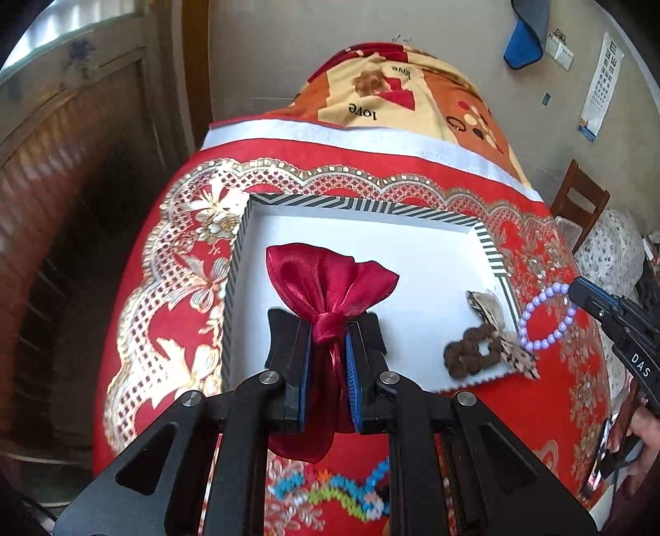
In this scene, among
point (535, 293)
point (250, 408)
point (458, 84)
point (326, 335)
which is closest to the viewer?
point (250, 408)

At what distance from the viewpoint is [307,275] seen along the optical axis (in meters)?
0.124

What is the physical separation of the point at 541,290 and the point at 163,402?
54.9 centimetres

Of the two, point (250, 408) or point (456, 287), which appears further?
point (456, 287)

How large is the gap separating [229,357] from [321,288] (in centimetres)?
12.2

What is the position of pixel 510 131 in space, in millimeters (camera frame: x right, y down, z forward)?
(614, -463, 589)

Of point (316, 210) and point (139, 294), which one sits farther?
point (316, 210)

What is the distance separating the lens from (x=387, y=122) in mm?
366

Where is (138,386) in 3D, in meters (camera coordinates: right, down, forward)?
(-0.181, 0.112, 0.177)

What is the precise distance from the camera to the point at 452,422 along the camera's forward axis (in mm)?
58

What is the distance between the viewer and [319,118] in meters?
0.351

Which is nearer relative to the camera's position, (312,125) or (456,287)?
(456,287)

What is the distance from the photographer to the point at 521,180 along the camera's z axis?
45.4 centimetres

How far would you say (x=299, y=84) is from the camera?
53.1cm

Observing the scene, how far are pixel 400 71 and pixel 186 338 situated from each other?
0.646m

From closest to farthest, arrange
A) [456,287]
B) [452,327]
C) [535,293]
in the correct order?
1. [452,327]
2. [456,287]
3. [535,293]

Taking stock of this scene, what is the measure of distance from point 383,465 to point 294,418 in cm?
17.8

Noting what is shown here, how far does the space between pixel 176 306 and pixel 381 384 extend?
234 mm

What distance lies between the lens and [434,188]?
1.147ft

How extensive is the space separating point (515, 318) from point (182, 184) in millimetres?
482

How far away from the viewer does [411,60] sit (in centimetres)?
43.4

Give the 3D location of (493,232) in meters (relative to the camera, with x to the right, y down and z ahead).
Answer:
(0.286, -0.065, 0.368)

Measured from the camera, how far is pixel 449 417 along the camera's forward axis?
0.060 m
